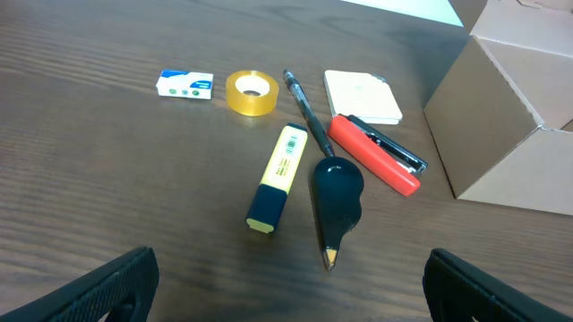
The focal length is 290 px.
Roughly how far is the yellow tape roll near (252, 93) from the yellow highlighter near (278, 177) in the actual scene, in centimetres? About 11.7 centimetres apart.
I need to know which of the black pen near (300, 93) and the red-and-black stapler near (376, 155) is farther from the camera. That's the black pen.
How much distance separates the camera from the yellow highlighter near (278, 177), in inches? The depth is 9.5 inches.
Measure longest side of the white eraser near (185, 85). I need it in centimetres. Approximately 5.4 centimetres.
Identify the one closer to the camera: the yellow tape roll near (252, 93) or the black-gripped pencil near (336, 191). It's the black-gripped pencil.
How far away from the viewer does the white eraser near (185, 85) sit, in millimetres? Somewhere near 292 millimetres.
